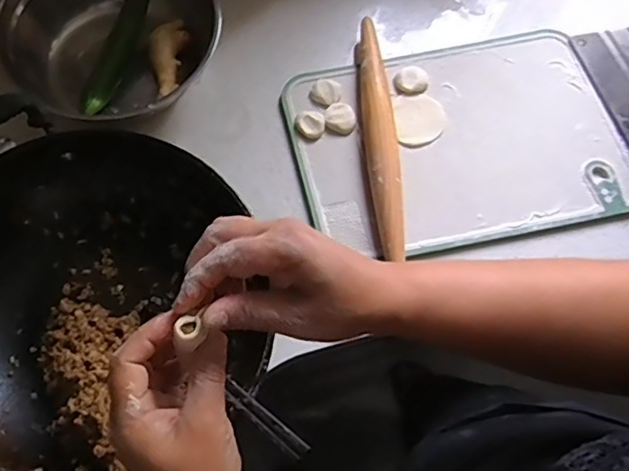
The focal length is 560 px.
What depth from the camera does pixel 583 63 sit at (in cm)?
75.7

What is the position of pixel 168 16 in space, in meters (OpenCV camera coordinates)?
(-0.193, -0.289, 0.715)

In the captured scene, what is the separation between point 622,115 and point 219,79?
19.23 inches

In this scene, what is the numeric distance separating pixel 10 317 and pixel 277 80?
16.85 inches

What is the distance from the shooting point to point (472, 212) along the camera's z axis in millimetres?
670

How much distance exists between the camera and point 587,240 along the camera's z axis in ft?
2.23

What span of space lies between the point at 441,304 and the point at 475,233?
0.34 meters

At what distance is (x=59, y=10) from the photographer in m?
0.64

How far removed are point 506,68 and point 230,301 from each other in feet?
1.90

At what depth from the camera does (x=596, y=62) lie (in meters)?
0.76

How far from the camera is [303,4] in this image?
0.77m

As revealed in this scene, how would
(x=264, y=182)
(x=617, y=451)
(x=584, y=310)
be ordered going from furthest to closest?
1. (x=264, y=182)
2. (x=584, y=310)
3. (x=617, y=451)

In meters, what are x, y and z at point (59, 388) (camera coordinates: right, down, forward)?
(-0.251, 0.152, 0.517)

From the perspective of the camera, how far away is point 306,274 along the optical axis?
0.31 meters

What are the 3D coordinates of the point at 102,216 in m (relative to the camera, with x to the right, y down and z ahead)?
(-0.238, -0.022, 0.596)

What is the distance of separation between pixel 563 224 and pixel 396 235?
7.65 inches

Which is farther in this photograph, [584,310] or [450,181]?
[450,181]

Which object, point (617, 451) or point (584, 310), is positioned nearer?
point (617, 451)

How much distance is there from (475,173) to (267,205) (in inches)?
9.67

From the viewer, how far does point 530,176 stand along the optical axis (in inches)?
27.29

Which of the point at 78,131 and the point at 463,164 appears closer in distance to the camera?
the point at 78,131

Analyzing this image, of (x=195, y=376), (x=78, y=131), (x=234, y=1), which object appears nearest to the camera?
(x=195, y=376)

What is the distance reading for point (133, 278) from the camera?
0.59 meters
